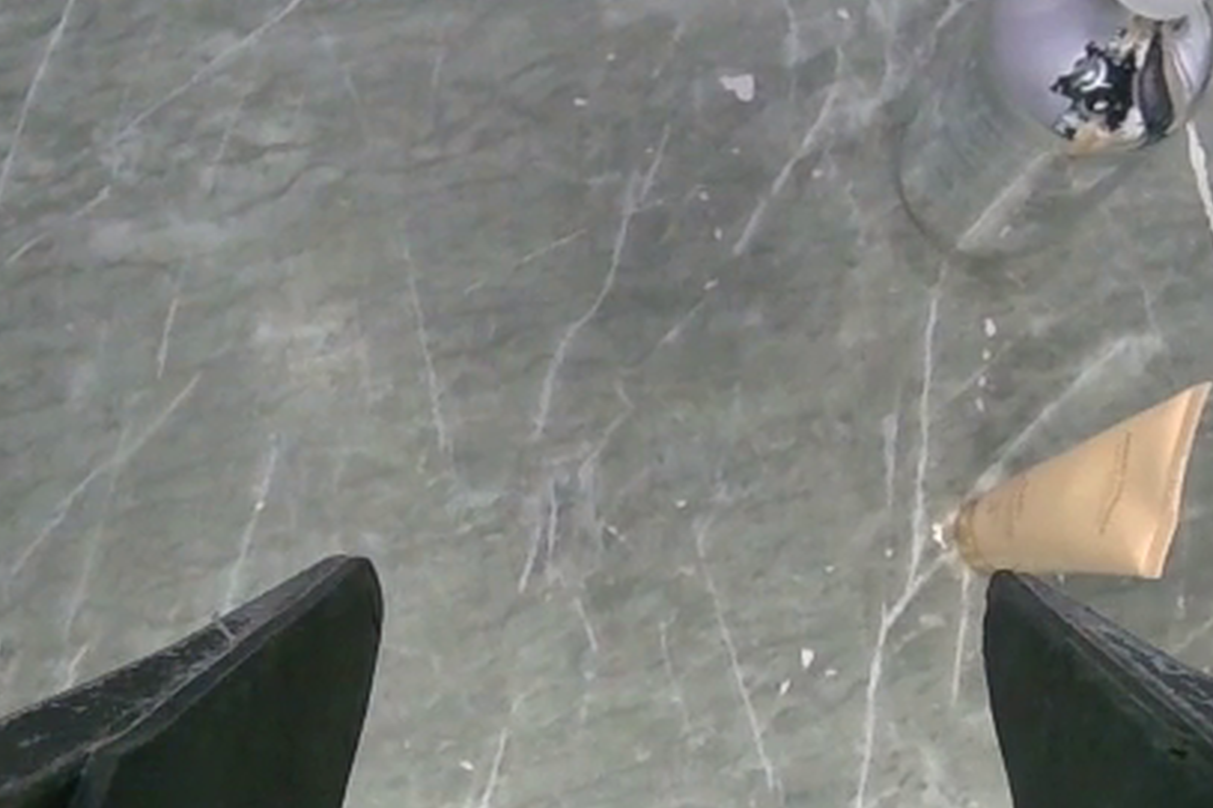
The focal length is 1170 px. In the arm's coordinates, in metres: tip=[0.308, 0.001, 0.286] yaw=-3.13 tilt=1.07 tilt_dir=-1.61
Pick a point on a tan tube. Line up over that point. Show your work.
Tan tube: pixel (1095, 502)
Where the gripper would land: (637, 642)
Offset right in the image ≈ 0.124 m
Offset up in the image ≈ 0.036 m
Image right, in the arm's axes = (cos(yaw), sin(yaw)) = (cos(-3.13), sin(-3.13)) = (-1.000, -0.012)
Image up, in the arm's axes = (-sin(yaw), cos(yaw)) = (0.012, -1.000)
Move = offset right × image right + offset up × image up = 0.124 × (-1.000, -0.012) + 0.036 × (0.012, -1.000) = (-0.124, -0.037) m
New position = tip + move = (0.308, 0.001) + (-0.124, -0.037) = (0.184, -0.036) m
Length of the move = √((-0.124)² + (-0.037)²) = 0.129 m
Lined up before the move (within 0.02 m)? 0.129 ≥ 0.02, so no
